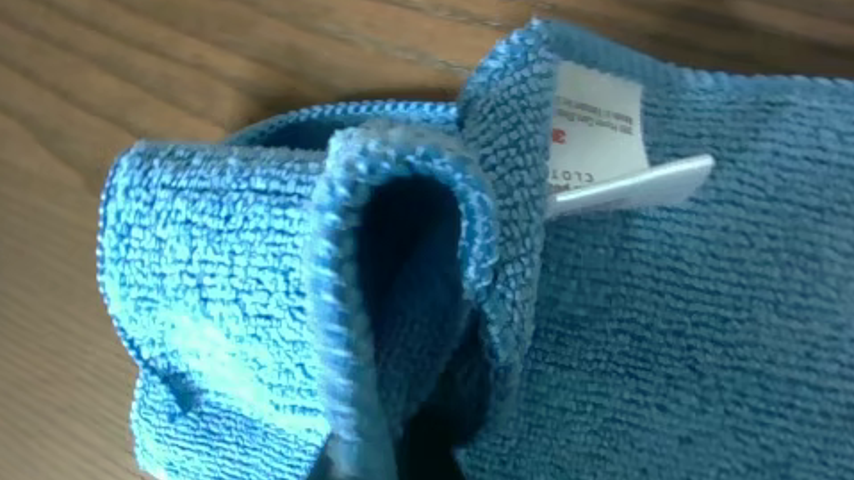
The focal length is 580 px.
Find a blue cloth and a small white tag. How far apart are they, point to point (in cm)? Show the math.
Blue cloth: pixel (685, 355), depth: about 11.5 cm
Small white tag: pixel (598, 127), depth: about 11.1 cm
Gap across the image: about 4.9 cm
Depth gap = 11.5 - 11.1 = 0.4 cm
Total distance = sqrt(gap across the image^2 + depth gap^2) = sqrt(4.9^2 + 0.4^2) = 4.9 cm
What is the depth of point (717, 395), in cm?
11.3
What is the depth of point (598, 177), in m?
0.110
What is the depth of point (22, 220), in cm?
19.3
